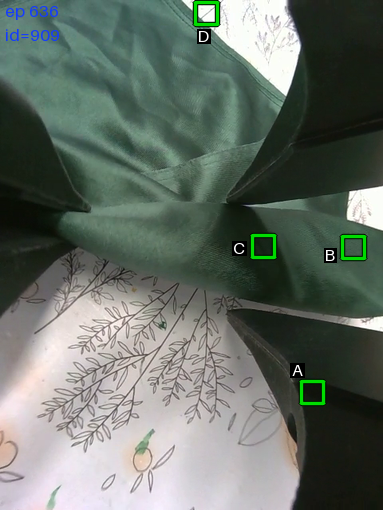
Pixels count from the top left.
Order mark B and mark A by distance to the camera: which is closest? mark A
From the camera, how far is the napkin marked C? roughly 144 mm
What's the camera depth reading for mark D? roughly 248 mm
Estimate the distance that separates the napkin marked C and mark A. roughly 90 mm
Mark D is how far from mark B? roughly 222 mm
